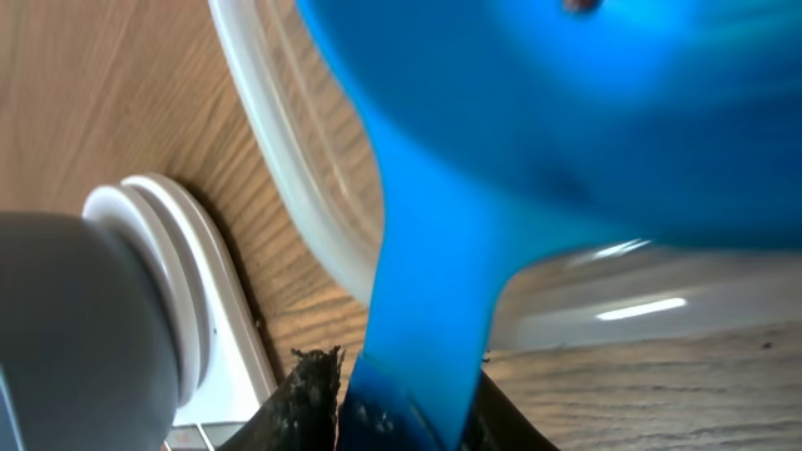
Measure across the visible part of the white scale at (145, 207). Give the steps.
True size ≈ 15.5 cm
Edges: (131, 177), (236, 422)
Apparent size = √((236 - 131)² + (422 - 177)²) = 267 px
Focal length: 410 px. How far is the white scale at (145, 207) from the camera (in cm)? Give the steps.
Distance = focal length × true size / apparent size = 410 × 15.5 / 267 = 23.8 cm
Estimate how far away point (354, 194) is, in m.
0.17
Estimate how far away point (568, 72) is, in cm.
10.3
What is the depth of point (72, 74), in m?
0.34
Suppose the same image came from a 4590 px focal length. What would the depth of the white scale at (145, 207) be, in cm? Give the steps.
Distance = focal length × true size / apparent size = 4590 × 15.5 / 267 = 266.5 cm
